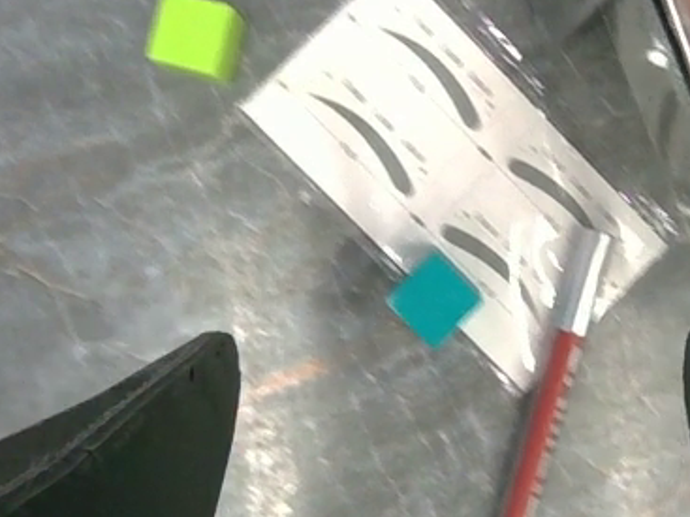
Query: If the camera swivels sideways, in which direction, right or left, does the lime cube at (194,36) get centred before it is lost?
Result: left
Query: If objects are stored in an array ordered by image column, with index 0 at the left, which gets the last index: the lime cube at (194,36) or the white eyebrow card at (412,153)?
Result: the white eyebrow card
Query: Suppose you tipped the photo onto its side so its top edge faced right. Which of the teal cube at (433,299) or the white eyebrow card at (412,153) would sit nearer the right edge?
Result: the white eyebrow card
